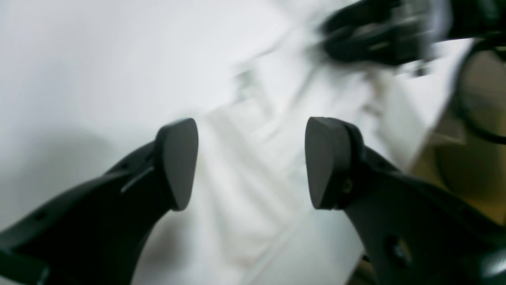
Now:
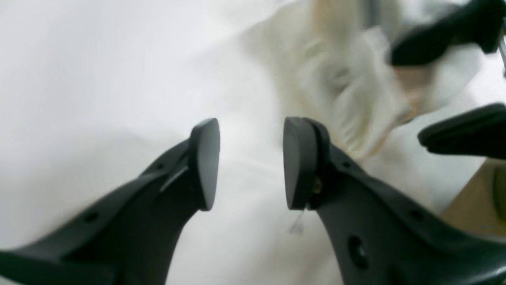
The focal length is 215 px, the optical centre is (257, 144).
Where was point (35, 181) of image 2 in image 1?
out of view
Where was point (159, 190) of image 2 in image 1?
on the gripper
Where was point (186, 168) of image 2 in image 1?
on the gripper
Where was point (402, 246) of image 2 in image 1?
on the gripper
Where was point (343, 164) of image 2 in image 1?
on the gripper
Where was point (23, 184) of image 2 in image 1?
out of view
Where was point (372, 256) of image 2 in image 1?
on the gripper
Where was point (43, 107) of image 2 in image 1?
out of view
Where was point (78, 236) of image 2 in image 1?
on the gripper
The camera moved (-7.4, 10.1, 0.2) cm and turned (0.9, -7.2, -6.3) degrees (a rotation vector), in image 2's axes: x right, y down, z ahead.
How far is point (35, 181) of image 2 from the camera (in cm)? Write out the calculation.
Match in image 1: out of view, so can't triangulate
Estimated depth ≈ 16.7 cm
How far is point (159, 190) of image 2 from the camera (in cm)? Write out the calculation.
Match in image 1: it moves with the camera, so can't triangulate
Estimated depth ≈ 7.3 cm
